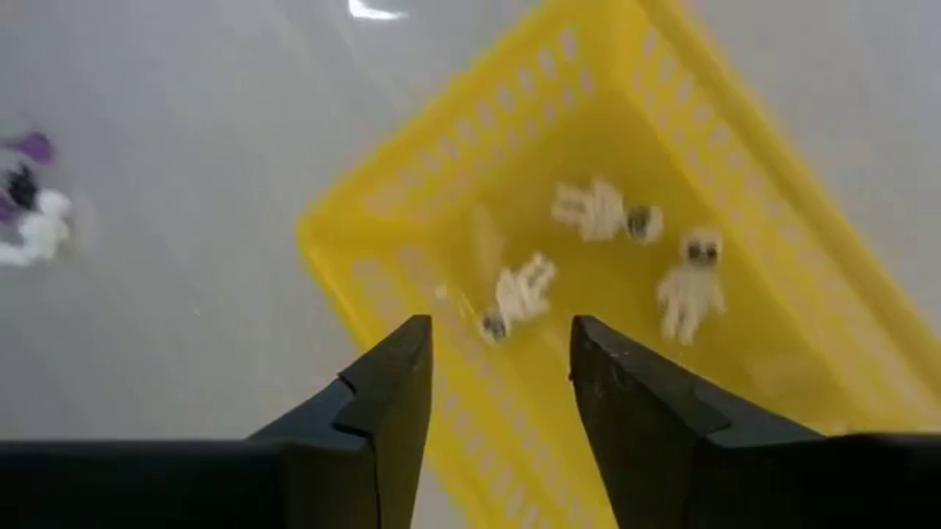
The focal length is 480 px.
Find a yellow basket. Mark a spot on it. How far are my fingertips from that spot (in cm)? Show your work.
Where the fingertips would meet: pixel (514, 343), depth: about 10.9 cm
Yellow basket: pixel (603, 94), depth: about 14.9 cm
Ahead = object depth - fingertip depth = 14.9 - 10.9 = 4.0 cm
Right of the fingertips: about 3.2 cm
Down from the fingertips: about -7.1 cm
Straight-line distance = sqrt(ahead^2 + right^2 + down^2) = sqrt(4.0^2 + 3.2^2 + (-7.1)^2) = 8.8 cm
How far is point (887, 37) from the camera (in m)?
0.134
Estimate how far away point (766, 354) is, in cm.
14.6
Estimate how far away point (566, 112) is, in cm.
15.2
